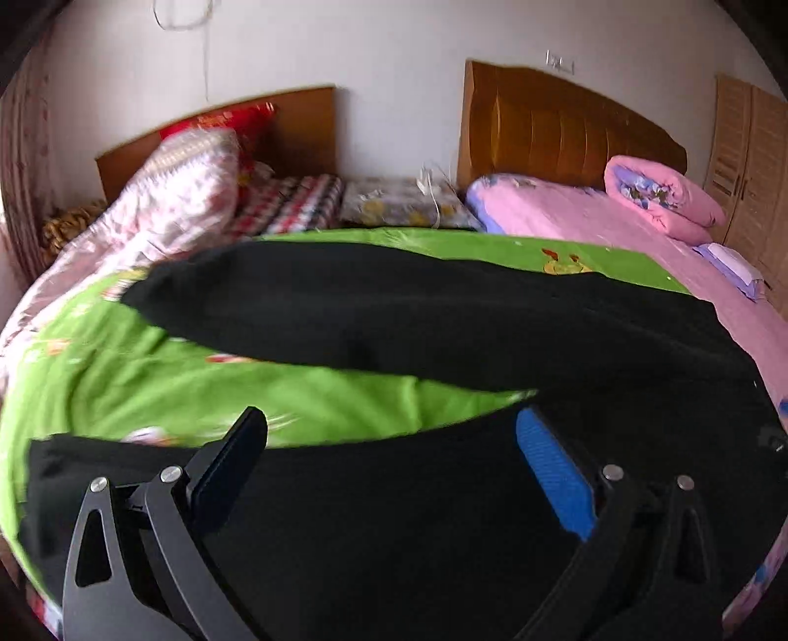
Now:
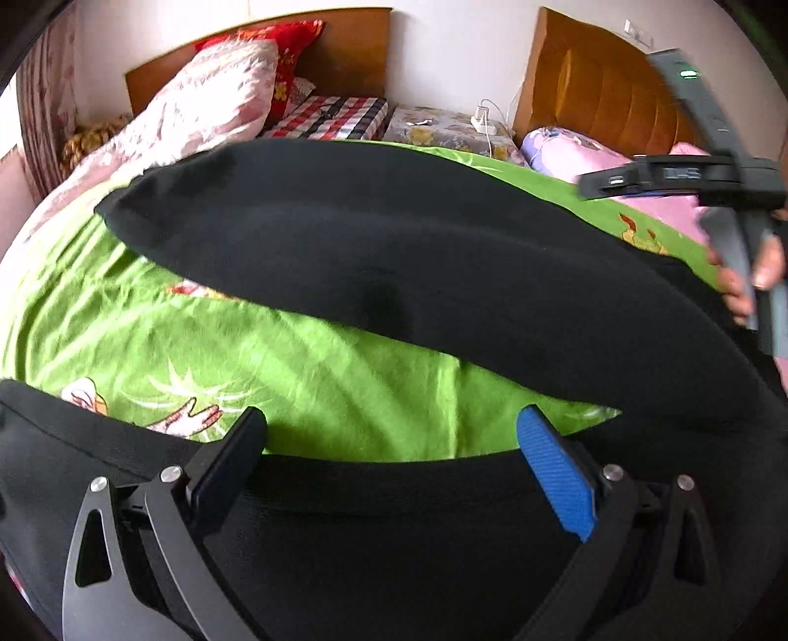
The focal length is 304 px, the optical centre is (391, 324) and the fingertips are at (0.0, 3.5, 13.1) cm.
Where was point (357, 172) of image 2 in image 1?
[329, 269]
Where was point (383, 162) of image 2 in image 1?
[347, 255]
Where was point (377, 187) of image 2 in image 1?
[346, 273]
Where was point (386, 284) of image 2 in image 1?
[360, 340]
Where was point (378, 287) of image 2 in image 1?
[355, 342]
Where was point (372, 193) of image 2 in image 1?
[342, 278]
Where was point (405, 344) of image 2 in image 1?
[378, 374]
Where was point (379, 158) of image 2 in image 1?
[344, 252]
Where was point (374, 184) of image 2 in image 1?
[343, 272]
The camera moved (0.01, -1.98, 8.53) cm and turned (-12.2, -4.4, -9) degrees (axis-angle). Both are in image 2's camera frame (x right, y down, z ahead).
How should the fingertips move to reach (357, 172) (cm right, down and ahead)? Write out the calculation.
Same point in image 1: (329, 269)
Lens distortion: too large to triangulate
Depth ≈ 18.3 cm
Right of the camera ≈ -2.3 cm
Down from the camera ≈ -10.1 cm
Offset = (right, down, depth) - fingertips = (-2.3, -10.1, 18.3) - (0.0, 3.5, 13.1) = (-2.3, -13.6, 5.2) cm
Between the fingers? no
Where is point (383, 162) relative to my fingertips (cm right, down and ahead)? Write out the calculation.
Same point in image 1: (347, 255)
Lens distortion: too large to triangulate
Depth ≈ 18.8 cm
Right of the camera ≈ -0.6 cm
Down from the camera ≈ -11.2 cm
Offset = (right, down, depth) - fingertips = (-0.6, -11.2, 18.8) - (0.0, 3.5, 13.1) = (-0.6, -14.7, 5.7) cm
Between the fingers? no
